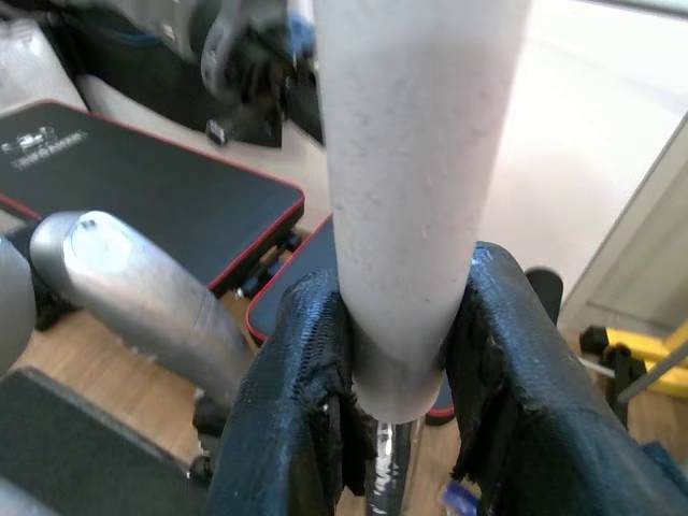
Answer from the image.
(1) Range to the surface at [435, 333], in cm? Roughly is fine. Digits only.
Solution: 7
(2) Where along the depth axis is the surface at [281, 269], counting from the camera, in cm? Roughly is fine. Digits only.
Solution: 57
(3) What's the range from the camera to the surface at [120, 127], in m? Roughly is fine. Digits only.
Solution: 0.80
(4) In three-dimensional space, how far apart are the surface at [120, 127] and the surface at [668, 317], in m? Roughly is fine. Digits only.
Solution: 1.21
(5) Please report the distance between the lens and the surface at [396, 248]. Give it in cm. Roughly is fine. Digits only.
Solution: 6
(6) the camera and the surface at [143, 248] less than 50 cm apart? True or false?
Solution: True.
